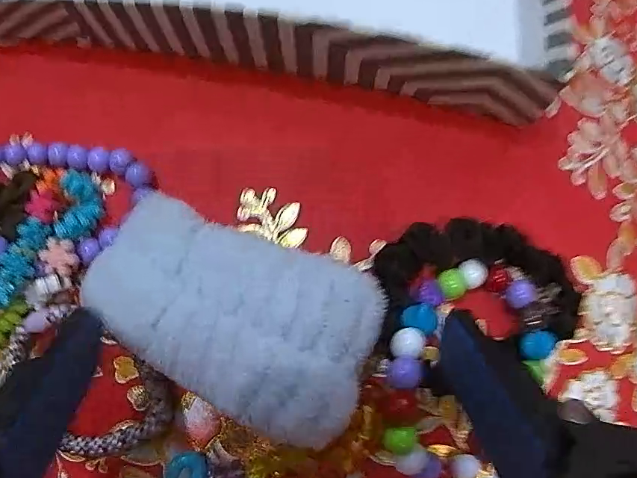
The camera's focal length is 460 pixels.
[request] need width of the pale blue scrunchie at pixel (264, 329)
[reply] About 1.7 inches, judging by the image.
[request] Compare the depth of the striped box at pixel (235, 36) and the pale blue scrunchie at pixel (264, 329); which is closer to the camera?
[reply] The pale blue scrunchie is the nearer one.
